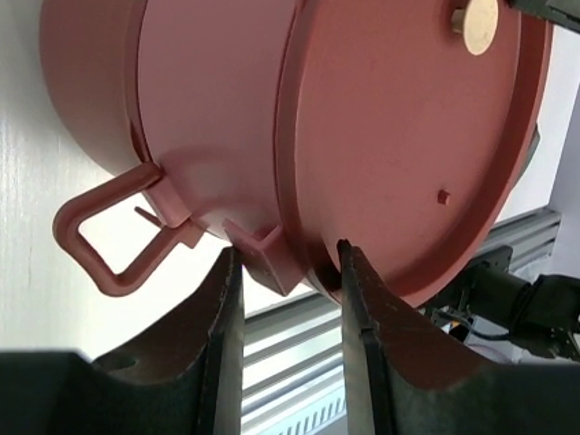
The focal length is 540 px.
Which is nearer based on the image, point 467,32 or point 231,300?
point 231,300

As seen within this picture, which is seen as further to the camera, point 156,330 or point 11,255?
point 11,255

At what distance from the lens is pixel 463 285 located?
0.633 m

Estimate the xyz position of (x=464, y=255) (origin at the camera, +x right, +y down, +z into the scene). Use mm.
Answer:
(69, 15, 209)

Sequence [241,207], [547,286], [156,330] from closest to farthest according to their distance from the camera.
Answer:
[156,330] → [241,207] → [547,286]

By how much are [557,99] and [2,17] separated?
2.231ft

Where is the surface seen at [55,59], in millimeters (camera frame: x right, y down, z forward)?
(-95, -64, 213)

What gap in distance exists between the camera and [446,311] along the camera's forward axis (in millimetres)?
615

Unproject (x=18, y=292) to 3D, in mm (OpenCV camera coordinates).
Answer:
(-130, 35, 260)

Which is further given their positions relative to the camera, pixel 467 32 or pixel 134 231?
pixel 134 231

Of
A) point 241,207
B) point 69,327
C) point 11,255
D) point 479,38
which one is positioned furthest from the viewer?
point 69,327

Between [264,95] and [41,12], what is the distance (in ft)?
0.495

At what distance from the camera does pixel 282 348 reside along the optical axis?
0.427 m

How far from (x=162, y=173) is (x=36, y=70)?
104 millimetres

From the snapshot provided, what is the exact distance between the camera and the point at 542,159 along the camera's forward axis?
72.2 cm

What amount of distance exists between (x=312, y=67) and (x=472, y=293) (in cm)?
57.1

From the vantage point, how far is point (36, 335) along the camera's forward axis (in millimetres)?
275

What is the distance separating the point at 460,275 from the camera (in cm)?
62.2

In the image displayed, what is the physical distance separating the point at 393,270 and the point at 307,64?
9.6 centimetres

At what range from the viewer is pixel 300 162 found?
0.412 ft

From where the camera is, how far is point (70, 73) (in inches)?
8.04

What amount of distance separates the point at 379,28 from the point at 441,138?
2.23 inches

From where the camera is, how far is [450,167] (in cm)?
19.4
